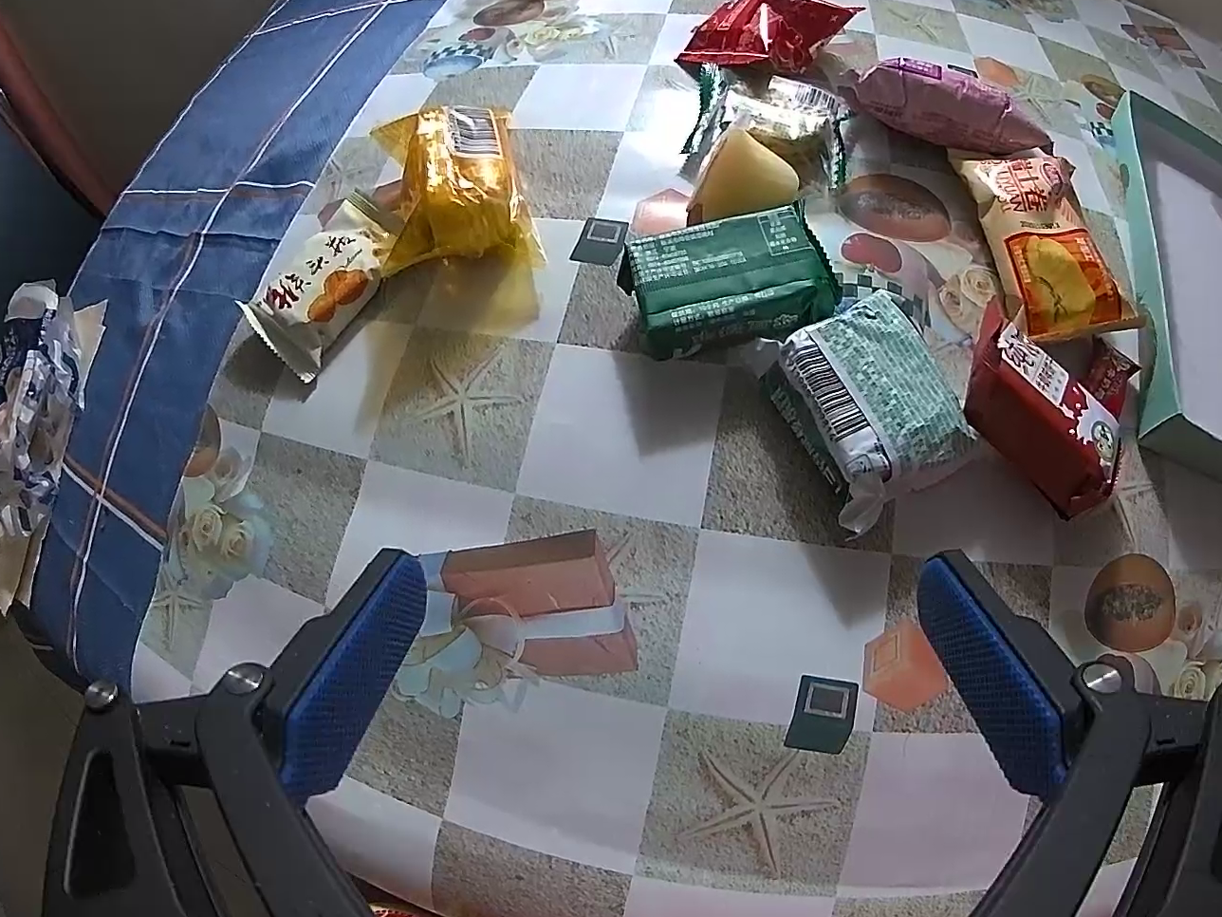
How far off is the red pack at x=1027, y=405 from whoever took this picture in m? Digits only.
0.162
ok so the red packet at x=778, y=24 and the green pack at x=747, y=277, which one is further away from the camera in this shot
red packet
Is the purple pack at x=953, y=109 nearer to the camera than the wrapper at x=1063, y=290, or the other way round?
wrapper
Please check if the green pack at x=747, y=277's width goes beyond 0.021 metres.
Yes.
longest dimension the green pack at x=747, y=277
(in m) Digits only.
0.070
